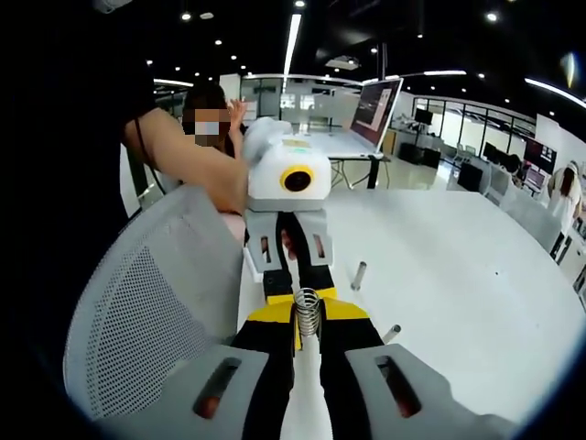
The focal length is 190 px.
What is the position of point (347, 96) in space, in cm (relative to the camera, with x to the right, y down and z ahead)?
(135.4, -349.7, 482.9)

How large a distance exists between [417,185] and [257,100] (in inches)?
192.81

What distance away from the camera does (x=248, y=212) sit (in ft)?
0.577

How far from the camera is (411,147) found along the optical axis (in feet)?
13.658

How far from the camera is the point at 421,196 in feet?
2.163

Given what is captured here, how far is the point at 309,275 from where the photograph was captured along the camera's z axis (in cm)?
16.2

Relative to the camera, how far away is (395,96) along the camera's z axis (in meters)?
0.419

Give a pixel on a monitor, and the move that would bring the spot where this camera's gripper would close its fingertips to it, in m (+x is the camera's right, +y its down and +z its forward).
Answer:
(380, 102), offset (0.250, -0.427, 0.385)

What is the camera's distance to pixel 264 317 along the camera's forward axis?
86 mm

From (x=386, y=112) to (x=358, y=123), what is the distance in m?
0.230

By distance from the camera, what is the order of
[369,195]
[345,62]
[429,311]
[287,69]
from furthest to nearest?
[287,69]
[345,62]
[369,195]
[429,311]

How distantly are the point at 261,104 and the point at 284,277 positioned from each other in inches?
239.80

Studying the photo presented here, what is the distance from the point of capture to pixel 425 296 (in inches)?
10.87

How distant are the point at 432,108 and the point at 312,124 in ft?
12.705

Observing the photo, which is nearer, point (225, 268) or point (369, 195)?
point (225, 268)

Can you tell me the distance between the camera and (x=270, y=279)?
0.148 m

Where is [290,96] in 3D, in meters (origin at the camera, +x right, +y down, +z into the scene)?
(-0.314, -3.489, 4.932)

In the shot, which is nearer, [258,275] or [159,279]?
[258,275]
